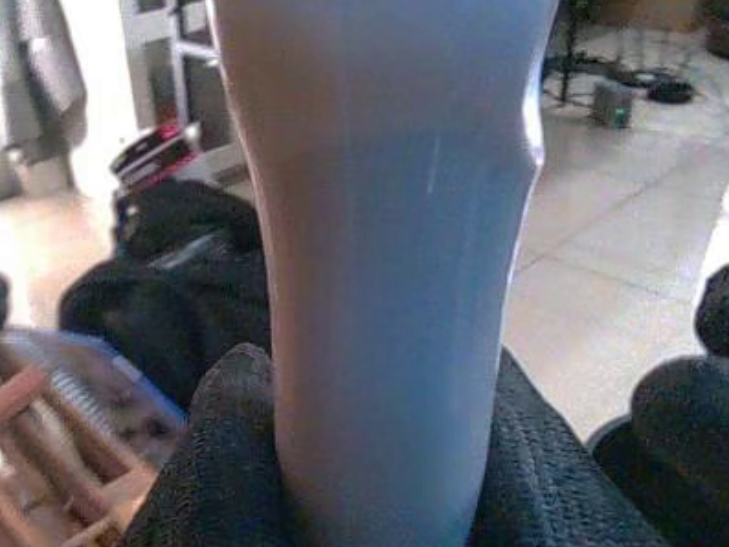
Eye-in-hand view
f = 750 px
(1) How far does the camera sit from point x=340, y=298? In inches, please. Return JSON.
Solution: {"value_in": 2.3}
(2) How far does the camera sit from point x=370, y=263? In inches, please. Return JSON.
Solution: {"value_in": 2.2}
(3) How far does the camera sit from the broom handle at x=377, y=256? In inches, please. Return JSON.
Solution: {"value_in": 2.2}
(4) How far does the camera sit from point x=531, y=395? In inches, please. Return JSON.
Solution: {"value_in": 3.0}
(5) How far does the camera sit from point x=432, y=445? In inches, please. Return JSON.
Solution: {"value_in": 2.4}
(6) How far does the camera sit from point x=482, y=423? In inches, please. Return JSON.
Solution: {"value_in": 2.5}
